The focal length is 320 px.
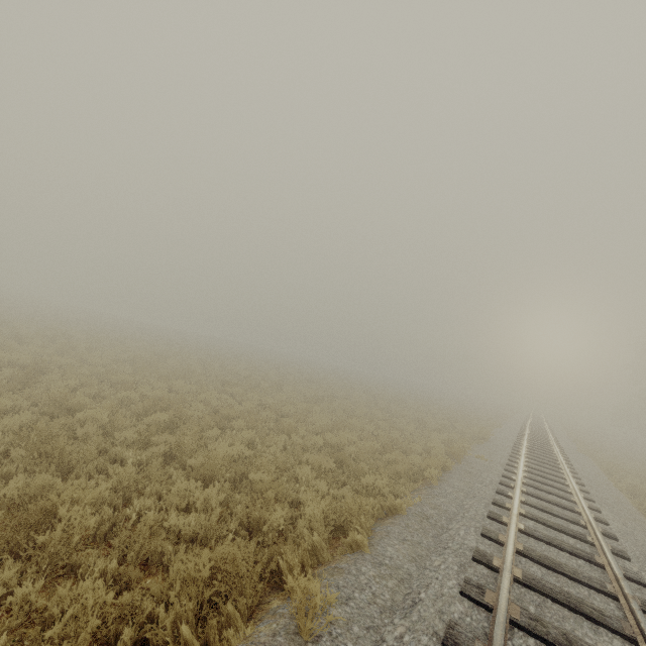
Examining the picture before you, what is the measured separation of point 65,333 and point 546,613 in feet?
79.1

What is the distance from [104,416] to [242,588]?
19.3 feet

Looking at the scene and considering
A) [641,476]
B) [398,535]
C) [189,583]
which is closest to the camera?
[189,583]

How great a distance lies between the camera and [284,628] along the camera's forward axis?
3.34 m

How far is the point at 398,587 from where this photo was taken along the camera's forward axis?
4.31 meters

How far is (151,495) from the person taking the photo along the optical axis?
223 inches

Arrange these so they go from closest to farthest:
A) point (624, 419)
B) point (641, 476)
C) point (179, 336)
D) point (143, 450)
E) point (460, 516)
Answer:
point (460, 516) < point (143, 450) < point (641, 476) < point (179, 336) < point (624, 419)

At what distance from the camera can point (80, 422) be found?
770 cm

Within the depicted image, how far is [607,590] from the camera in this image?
16.6 feet

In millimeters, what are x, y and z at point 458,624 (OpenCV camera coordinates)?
(1532, 3400, 3645)

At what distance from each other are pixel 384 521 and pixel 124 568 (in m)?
4.44

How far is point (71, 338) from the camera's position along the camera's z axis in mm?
20500

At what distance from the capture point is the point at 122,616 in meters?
3.29

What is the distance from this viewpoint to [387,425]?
50.8 ft

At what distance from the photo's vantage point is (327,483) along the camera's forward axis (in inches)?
305

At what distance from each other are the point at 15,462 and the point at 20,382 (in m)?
5.46

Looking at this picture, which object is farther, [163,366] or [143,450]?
[163,366]

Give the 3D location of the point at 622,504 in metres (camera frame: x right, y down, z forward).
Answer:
(10.42, 6.31, 11.24)

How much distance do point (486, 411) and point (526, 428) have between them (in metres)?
12.7

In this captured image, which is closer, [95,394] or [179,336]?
[95,394]

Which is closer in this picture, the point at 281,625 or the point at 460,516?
the point at 281,625
